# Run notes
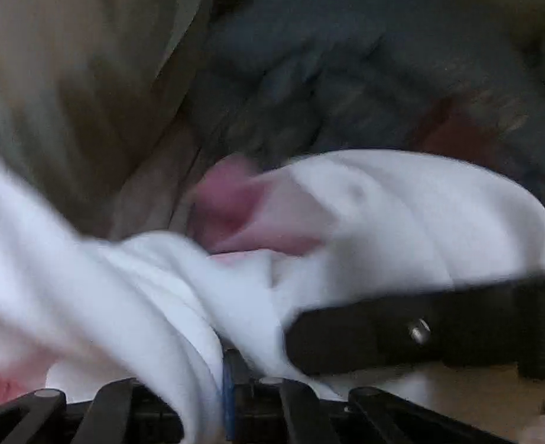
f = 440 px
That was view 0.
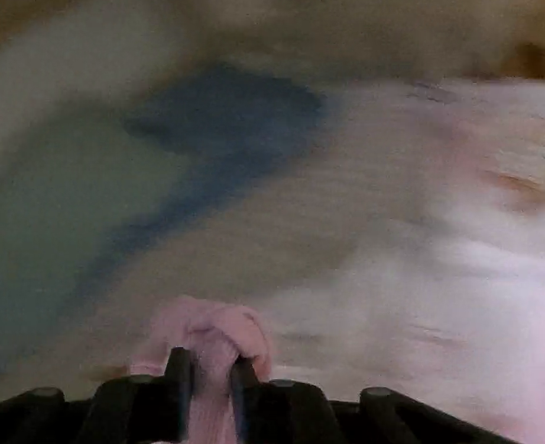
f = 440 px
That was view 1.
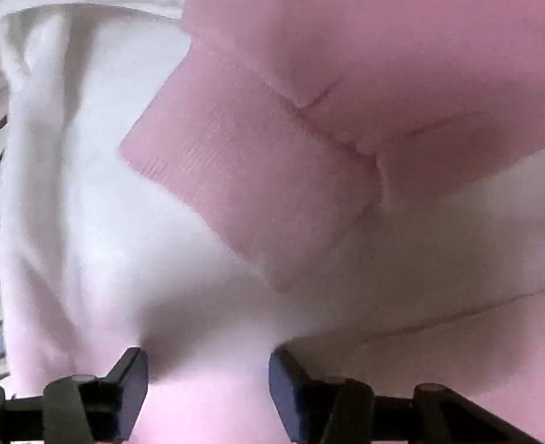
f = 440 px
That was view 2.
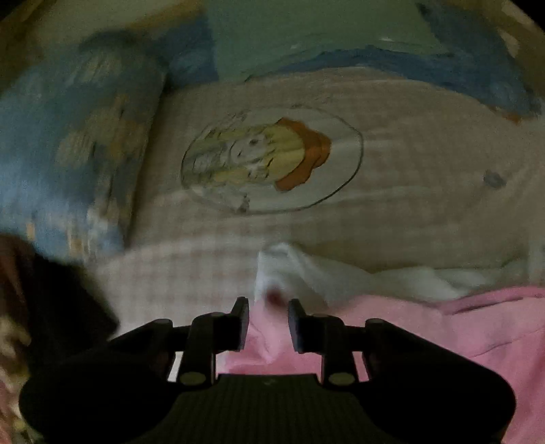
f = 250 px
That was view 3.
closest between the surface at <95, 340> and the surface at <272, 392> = the surface at <272, 392>
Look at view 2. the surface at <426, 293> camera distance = 14.6cm
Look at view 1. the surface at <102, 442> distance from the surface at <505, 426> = 43.9cm
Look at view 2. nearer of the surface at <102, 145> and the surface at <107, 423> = the surface at <107, 423>
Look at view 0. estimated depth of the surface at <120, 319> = 10.8cm
